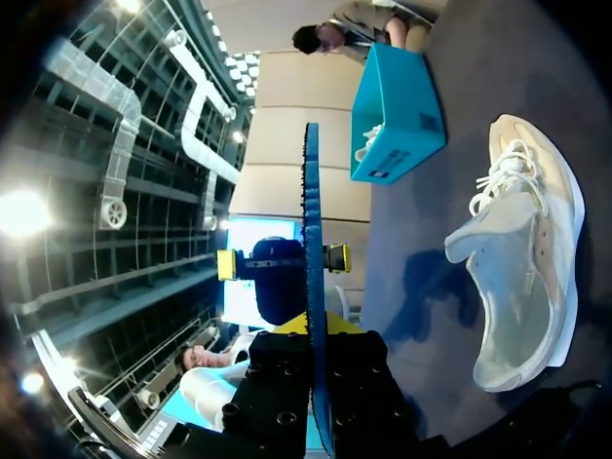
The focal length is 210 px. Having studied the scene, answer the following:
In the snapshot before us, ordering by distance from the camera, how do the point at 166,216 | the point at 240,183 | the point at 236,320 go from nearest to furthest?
the point at 236,320 < the point at 240,183 < the point at 166,216

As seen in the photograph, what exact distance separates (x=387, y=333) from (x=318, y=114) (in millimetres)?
2398

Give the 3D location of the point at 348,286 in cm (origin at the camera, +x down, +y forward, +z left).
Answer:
(61.3, 209.7, -44.9)

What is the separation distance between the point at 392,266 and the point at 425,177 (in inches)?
11.82

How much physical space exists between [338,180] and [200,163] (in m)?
5.03

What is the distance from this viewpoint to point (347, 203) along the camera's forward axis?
2.04 m

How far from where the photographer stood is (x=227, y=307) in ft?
5.86

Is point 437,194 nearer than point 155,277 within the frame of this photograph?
Yes

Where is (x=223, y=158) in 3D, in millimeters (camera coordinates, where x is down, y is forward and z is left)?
(-2454, 6391, 2855)

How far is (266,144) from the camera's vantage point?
2.24 meters

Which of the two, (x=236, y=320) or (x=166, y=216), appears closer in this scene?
(x=236, y=320)

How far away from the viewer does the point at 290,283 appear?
0.24 m

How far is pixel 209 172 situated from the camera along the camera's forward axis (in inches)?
236.12

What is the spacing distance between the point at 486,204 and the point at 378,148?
0.32 m

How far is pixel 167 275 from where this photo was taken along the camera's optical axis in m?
5.40

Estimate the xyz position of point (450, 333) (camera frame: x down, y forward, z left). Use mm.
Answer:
(185, 263, -256)

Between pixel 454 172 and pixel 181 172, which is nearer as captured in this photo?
pixel 454 172

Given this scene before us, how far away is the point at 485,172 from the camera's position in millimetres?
215

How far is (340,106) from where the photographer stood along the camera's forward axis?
7.197 ft

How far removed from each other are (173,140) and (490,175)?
6446 mm

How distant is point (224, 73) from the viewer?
15.673 ft

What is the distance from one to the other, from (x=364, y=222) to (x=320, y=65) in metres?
2.02

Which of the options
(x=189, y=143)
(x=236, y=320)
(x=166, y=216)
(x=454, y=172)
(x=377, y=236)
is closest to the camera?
(x=454, y=172)
